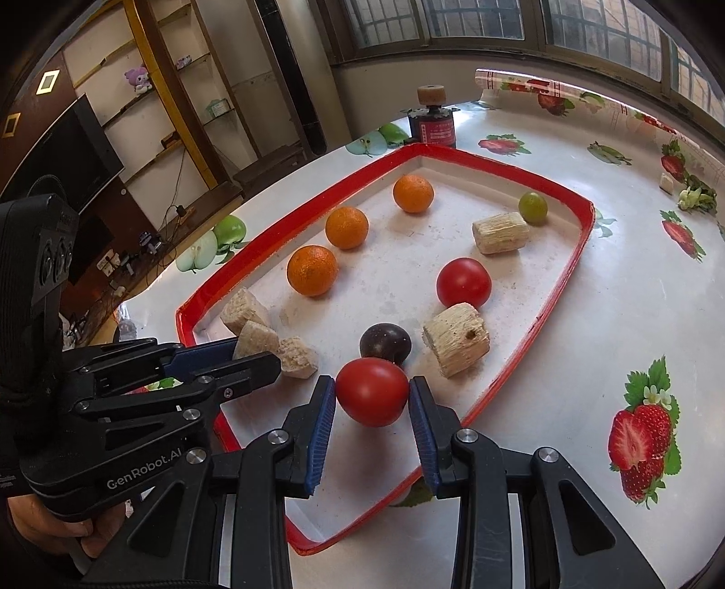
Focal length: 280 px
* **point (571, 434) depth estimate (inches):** 4.3
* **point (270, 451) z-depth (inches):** 2.7
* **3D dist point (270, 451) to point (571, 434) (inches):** 5.6
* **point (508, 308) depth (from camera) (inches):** 6.3
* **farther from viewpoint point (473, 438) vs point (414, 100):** point (414, 100)
